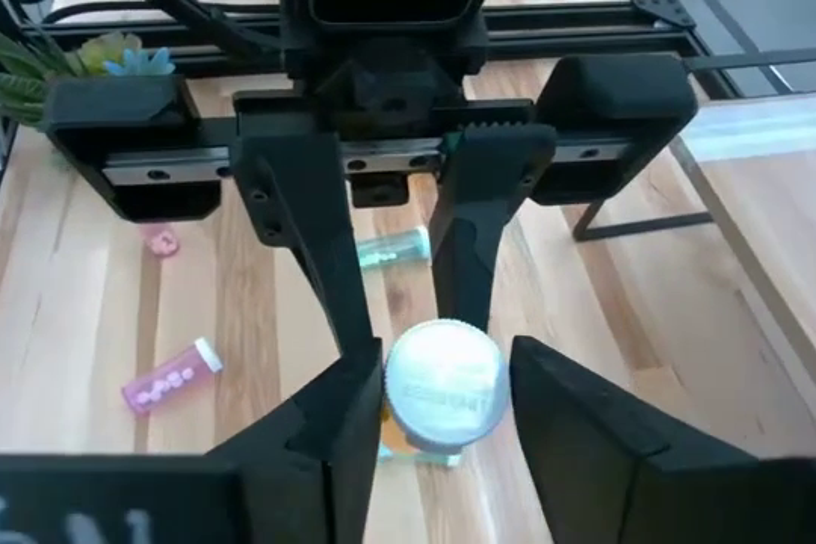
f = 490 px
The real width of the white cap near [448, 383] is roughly 25 millimetres.
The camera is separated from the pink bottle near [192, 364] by 346 millimetres.
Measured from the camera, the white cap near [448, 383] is 96 millimetres away.
